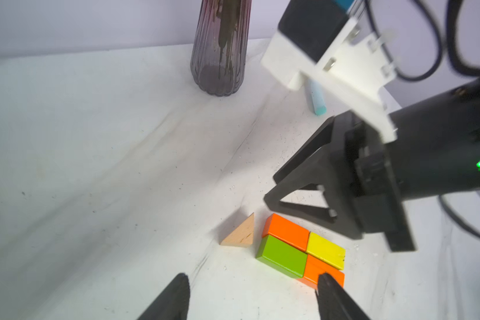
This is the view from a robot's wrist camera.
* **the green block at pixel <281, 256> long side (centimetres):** 6.6
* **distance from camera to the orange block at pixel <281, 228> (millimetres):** 278
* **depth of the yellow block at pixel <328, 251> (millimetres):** 284
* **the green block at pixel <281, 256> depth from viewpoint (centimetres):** 26.1
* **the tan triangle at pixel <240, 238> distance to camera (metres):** 0.257
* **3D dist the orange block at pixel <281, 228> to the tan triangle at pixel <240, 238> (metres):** 0.060
